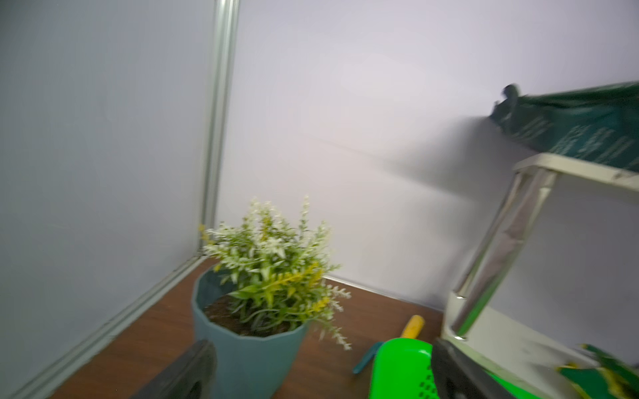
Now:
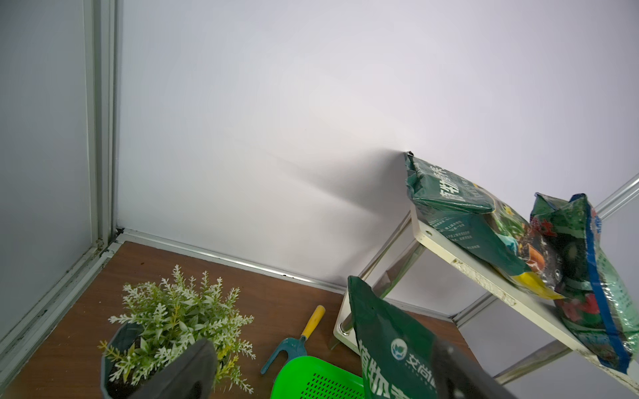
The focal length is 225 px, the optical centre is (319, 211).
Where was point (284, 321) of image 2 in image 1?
[375, 327]
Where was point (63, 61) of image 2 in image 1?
[197, 79]
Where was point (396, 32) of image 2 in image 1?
out of view
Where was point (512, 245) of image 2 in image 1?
out of view
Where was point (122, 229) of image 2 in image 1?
hidden
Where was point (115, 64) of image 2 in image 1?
[227, 88]
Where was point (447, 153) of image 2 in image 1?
hidden
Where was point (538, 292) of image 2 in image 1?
out of view
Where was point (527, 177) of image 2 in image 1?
out of view
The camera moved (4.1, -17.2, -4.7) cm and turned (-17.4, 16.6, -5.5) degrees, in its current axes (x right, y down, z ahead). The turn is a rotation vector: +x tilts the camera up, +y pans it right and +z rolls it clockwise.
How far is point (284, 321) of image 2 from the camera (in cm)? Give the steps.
Same point in image 1: (375, 327)
Lens distortion: small, but non-square pixels can throw off triangulation
Estimated depth: about 53.0 cm
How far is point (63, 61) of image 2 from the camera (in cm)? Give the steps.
Same point in image 1: (197, 79)
Lens distortion: small, but non-square pixels can throw off triangulation
Estimated depth: about 29.7 cm
